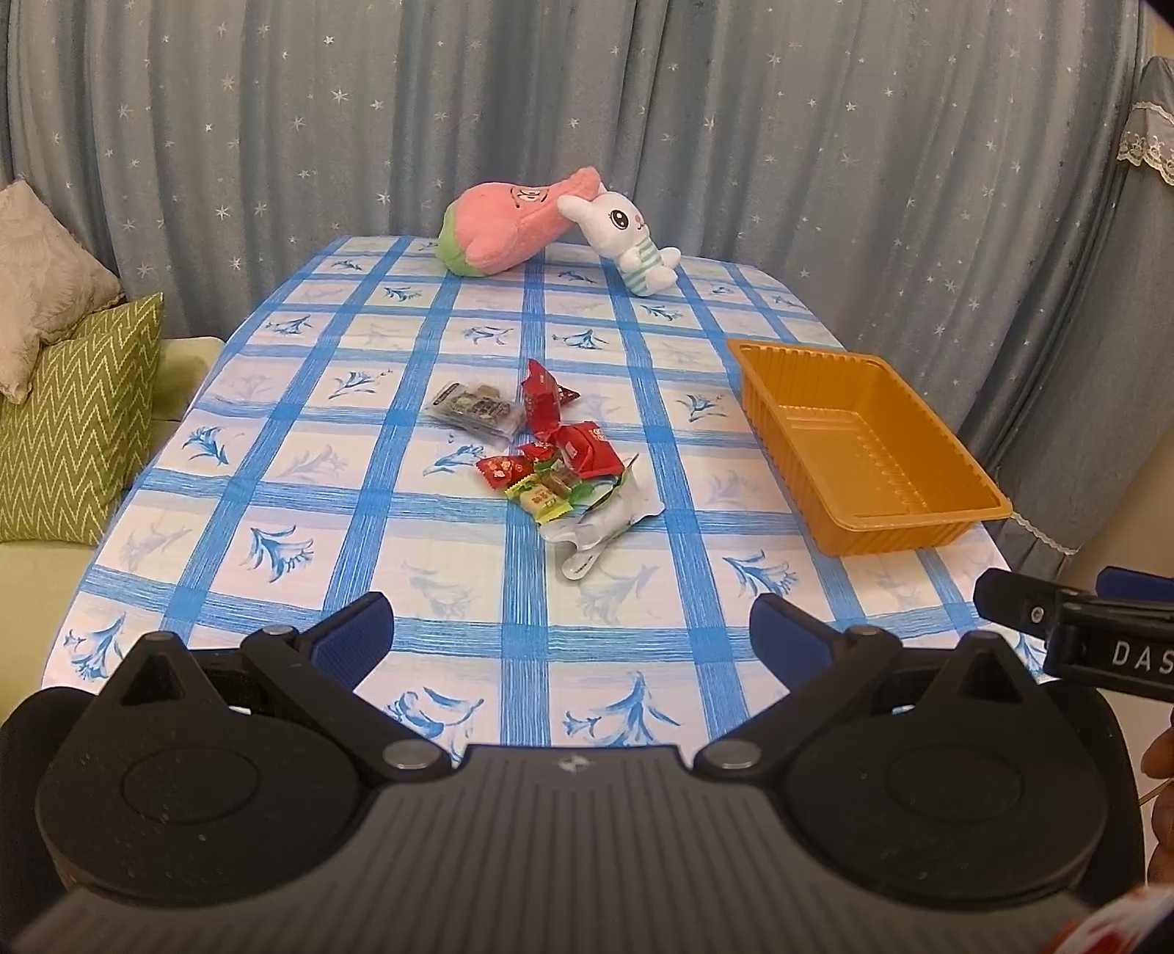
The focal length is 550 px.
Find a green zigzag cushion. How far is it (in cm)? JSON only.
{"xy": [111, 365], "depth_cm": 67.5}
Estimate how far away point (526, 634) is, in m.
0.33
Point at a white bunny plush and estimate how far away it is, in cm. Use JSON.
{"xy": [609, 220], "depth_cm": 67.8}
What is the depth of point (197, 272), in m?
0.93
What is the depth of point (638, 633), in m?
0.34
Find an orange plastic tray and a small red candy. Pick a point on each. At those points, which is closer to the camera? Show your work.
Orange plastic tray: at (878, 478), depth ≈ 49.8 cm
Small red candy: at (585, 448), depth ≈ 45.0 cm
Compare the depths: 45.0 < 49.8
Closer: small red candy
